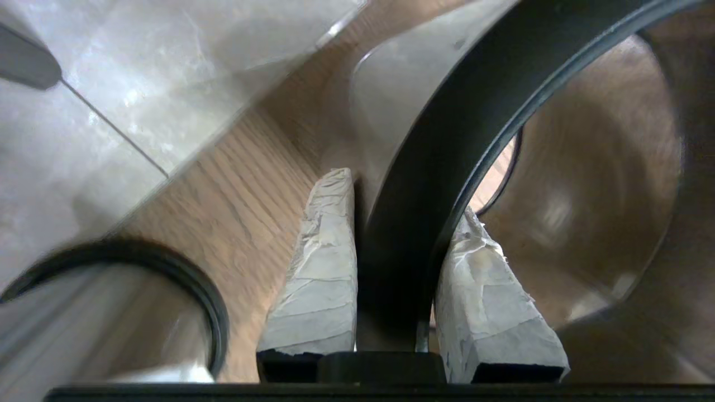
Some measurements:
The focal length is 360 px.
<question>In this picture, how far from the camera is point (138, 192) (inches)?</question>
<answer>15.9 inches.</answer>
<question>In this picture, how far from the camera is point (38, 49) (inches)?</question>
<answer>14.1 inches.</answer>
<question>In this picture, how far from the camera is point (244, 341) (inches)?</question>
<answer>17.8 inches.</answer>
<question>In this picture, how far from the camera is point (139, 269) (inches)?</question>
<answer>15.5 inches.</answer>
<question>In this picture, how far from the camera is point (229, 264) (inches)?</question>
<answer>17.3 inches.</answer>
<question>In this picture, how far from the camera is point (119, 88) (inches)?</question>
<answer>15.3 inches.</answer>
